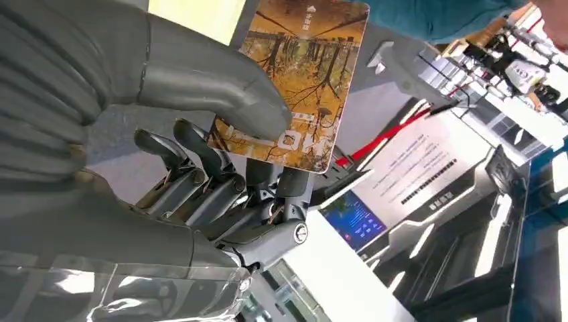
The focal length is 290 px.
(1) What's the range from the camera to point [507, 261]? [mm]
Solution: Maybe 3016 millimeters.
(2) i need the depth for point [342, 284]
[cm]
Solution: It's roughly 318.4 centimeters from the lens.
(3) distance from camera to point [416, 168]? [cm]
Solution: Point [416, 168] sits about 566.6 centimeters away.
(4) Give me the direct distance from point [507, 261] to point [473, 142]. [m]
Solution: Best guess: 2.968 meters.
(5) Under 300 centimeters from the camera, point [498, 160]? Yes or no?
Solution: No
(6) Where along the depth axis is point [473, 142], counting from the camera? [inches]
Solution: Roughly 210.5 inches from the viewpoint.
